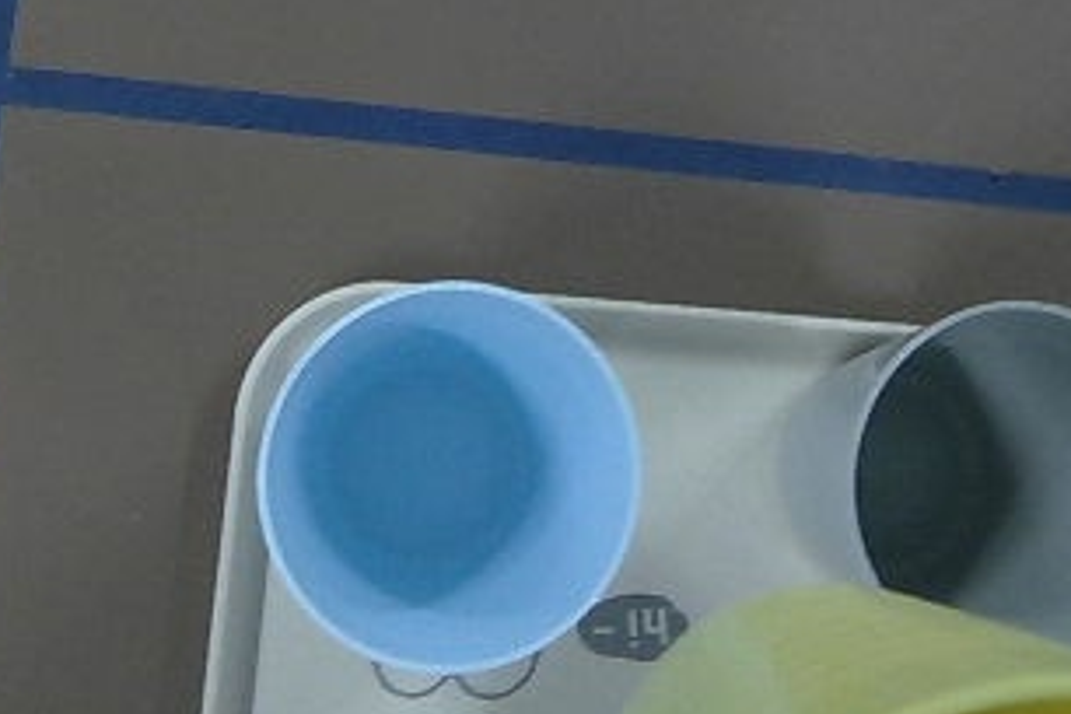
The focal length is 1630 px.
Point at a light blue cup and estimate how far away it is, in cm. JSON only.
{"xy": [453, 467], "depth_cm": 40.5}
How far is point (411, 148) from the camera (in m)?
0.42
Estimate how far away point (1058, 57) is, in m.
0.45
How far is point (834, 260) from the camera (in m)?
0.43
